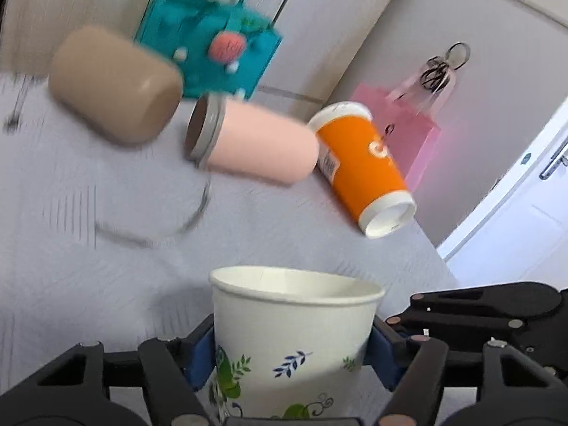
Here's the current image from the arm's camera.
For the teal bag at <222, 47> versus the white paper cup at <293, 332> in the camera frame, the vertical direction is up.
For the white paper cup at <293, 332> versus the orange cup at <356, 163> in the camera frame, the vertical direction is down.
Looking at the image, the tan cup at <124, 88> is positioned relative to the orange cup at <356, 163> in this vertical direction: up.
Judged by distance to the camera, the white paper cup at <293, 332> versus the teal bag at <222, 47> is closer.
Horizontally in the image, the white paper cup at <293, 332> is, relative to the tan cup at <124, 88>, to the right.
